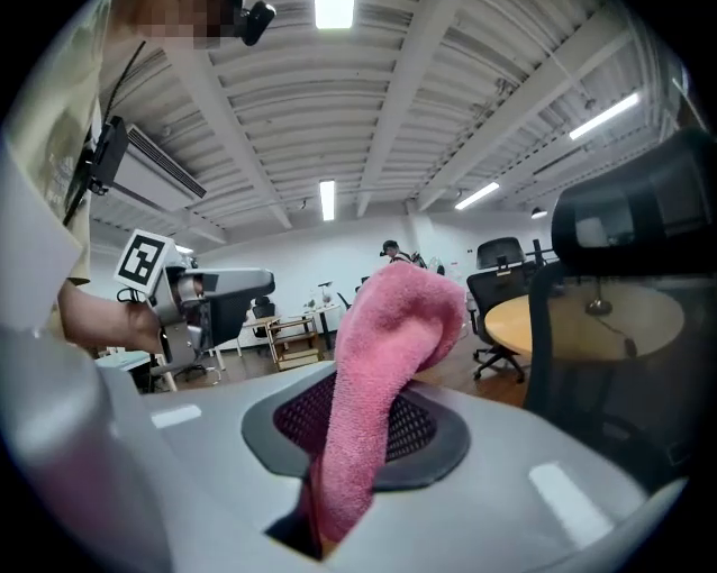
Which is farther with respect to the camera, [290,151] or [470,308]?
[290,151]

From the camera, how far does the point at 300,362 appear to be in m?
2.260

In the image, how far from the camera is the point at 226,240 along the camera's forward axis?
3234 mm

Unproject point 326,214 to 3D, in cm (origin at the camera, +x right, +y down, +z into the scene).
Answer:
(-54.0, -121.3, 266.7)

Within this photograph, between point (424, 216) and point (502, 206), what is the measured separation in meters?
3.334

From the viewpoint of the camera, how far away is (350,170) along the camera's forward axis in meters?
2.440

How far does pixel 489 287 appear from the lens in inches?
39.24

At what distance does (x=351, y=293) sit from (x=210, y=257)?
3.410 metres

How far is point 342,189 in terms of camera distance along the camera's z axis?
116.50 inches

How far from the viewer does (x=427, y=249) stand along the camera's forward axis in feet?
12.652

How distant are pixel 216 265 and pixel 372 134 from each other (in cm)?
404.6

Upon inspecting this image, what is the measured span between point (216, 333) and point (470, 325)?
10.022ft

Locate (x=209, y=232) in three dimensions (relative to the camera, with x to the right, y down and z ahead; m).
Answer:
(-2.933, -1.048, 2.606)

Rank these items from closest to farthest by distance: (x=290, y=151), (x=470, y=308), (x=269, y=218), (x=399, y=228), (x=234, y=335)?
(x=234, y=335) < (x=470, y=308) < (x=290, y=151) < (x=269, y=218) < (x=399, y=228)

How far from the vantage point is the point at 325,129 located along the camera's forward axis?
1545 millimetres

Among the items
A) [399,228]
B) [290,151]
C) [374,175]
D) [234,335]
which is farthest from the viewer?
[399,228]

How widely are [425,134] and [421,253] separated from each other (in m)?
2.519

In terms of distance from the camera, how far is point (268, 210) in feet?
9.861

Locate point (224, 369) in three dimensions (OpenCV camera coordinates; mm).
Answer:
(-2418, 1505, 2425)

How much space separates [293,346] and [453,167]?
455.6 cm

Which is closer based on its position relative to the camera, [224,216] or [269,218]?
[224,216]

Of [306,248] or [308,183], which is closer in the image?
[308,183]

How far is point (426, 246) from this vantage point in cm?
385.7
